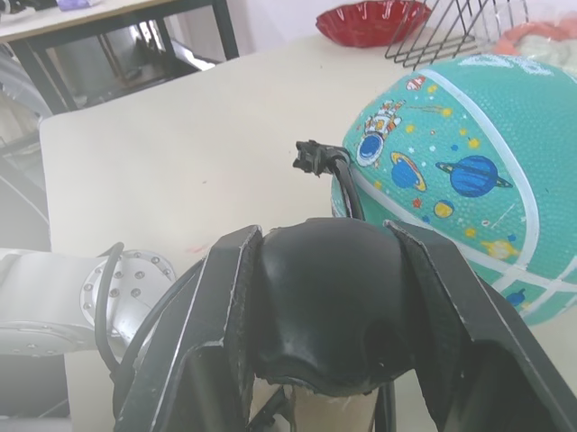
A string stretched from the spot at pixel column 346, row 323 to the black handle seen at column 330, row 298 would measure 0.2 inches.
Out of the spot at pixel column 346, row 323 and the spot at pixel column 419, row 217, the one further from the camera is the spot at pixel column 419, row 217.
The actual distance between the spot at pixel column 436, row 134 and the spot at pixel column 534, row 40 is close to 18.3 inches.
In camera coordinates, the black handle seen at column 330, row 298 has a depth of 2.7 inches.
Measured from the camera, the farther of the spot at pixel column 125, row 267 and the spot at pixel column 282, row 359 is the spot at pixel column 125, row 267.
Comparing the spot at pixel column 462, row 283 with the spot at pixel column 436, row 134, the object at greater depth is the spot at pixel column 436, row 134.
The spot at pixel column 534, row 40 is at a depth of 19.4 inches.
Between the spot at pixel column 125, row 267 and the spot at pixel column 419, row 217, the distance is 7.0 inches.
